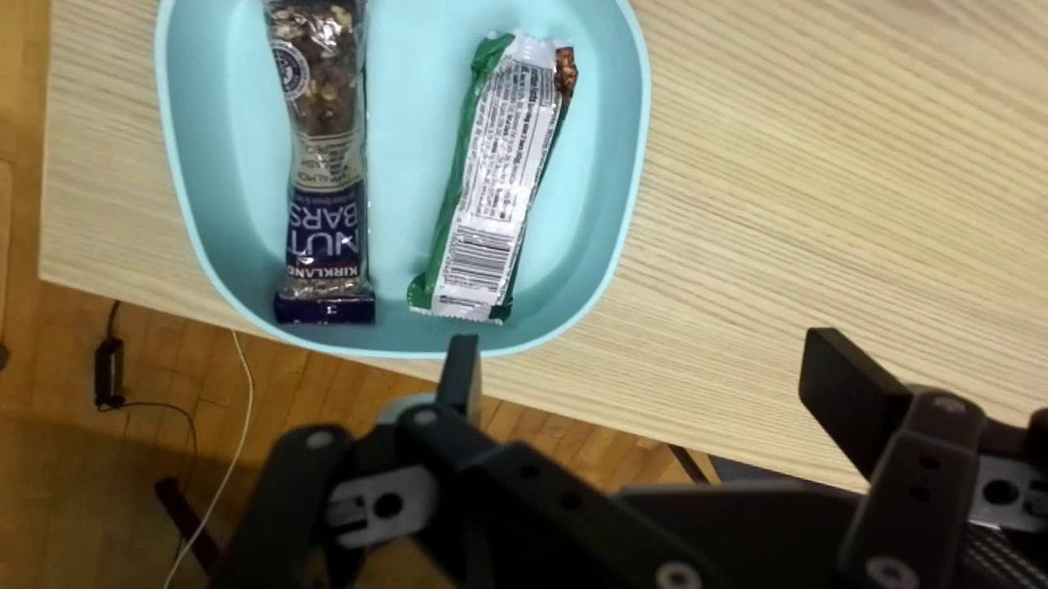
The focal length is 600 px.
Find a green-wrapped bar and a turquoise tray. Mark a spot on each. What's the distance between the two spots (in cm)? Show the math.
Green-wrapped bar: pixel (494, 188), depth ≈ 26.5 cm
Turquoise tray: pixel (414, 122), depth ≈ 26.1 cm
Gap in the image plane ≈ 4.5 cm
Depth gap = 26.5 - 26.1 = 0.4 cm
Distance = √(gap in the image plane² + depth gap²) = √(4.5² + 0.4²) = 4.5 cm
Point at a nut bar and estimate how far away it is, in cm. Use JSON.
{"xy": [323, 155], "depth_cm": 24.2}
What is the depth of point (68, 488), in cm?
136.5
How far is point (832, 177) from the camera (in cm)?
29.3
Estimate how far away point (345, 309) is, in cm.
28.5
